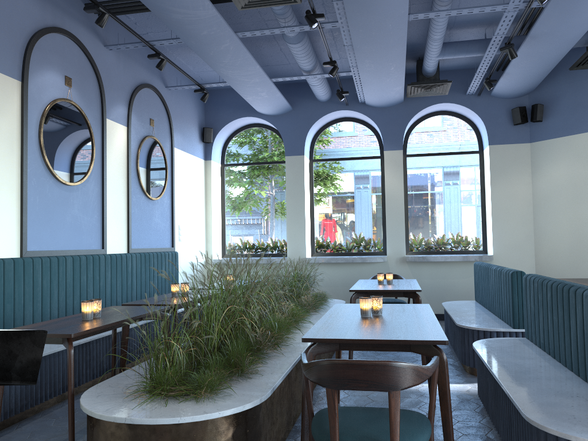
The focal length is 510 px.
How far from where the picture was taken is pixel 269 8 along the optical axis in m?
5.78

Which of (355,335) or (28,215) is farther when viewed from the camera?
(28,215)

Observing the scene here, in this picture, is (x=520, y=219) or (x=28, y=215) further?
(x=520, y=219)

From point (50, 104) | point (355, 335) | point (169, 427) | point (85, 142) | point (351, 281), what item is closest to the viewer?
point (169, 427)

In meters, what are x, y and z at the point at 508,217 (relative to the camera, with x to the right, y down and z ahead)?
(3.26, -0.04, 7.73)

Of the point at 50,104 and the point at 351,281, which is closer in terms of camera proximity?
the point at 50,104

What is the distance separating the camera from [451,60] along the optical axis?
7566 millimetres

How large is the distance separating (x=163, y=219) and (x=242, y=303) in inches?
166

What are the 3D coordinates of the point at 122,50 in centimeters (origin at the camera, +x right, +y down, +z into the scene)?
(-207, -204, 613)

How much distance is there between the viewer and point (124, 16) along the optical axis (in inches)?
233

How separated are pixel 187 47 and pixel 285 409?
5.32 m

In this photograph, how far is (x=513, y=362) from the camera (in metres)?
3.19

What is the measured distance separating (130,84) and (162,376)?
4671 mm

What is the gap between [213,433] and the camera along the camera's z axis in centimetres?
229

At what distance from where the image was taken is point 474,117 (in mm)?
8111

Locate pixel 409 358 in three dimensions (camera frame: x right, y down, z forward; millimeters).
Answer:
(1205, 1445, 5330)

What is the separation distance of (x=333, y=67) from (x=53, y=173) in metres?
3.43

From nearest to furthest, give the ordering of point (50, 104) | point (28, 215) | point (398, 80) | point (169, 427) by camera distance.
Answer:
point (169, 427)
point (28, 215)
point (50, 104)
point (398, 80)

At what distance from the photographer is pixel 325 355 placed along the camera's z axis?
4.83 m

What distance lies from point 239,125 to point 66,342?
6.64 metres

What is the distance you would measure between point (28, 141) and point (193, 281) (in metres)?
4.01

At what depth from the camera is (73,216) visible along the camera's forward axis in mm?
5116

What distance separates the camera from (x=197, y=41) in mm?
5383
